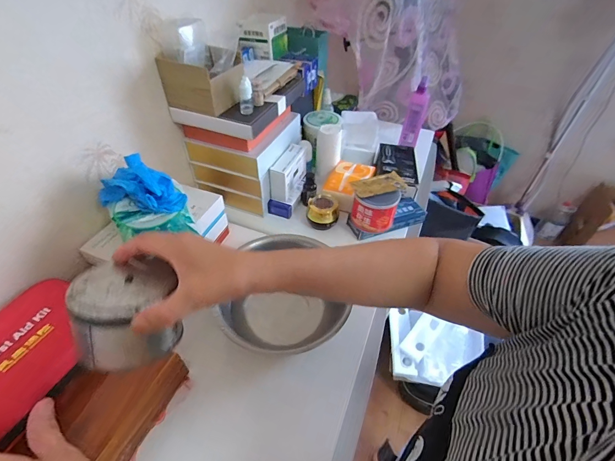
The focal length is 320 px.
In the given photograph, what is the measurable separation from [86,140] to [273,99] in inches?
12.49

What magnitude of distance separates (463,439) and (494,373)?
0.062m

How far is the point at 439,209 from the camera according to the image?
4.148 ft

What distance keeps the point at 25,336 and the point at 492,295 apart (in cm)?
51.5

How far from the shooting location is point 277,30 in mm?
682

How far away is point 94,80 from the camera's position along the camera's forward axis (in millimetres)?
439

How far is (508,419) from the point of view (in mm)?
245

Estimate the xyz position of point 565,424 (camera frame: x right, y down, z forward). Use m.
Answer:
(0.169, 0.128, 0.209)

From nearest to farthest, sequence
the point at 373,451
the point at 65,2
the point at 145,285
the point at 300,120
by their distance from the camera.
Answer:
1. the point at 145,285
2. the point at 65,2
3. the point at 300,120
4. the point at 373,451

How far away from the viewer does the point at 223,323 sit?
16.81 inches

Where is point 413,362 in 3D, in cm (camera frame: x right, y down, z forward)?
(39.0, 48.6, 117.8)

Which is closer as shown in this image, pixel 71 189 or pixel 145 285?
pixel 145 285

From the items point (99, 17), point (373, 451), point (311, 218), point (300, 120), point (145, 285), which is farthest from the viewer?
point (373, 451)

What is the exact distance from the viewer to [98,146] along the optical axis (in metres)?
0.463

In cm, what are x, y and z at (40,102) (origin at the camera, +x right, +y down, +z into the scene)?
(-32.0, -15.4, 38.3)

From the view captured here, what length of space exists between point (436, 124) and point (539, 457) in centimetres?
115.2

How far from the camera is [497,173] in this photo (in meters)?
1.656

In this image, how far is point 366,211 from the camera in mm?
585

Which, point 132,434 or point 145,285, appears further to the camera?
point 132,434

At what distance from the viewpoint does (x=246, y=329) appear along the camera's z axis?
0.476m

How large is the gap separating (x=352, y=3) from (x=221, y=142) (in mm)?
500

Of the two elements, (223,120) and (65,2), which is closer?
(65,2)

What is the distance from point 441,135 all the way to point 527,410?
1557 mm
